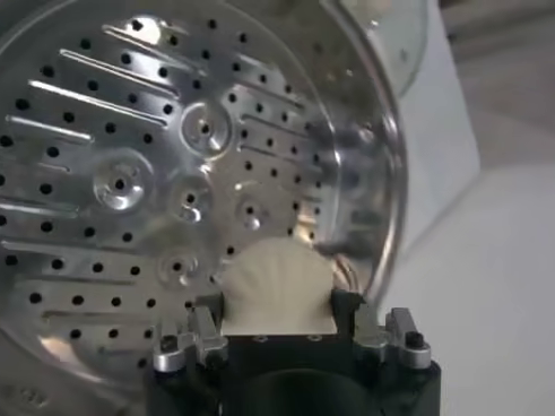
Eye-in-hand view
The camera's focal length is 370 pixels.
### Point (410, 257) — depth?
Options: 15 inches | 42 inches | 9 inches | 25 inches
25 inches

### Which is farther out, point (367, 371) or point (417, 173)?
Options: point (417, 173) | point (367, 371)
point (417, 173)

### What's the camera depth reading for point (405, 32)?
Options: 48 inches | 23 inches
23 inches

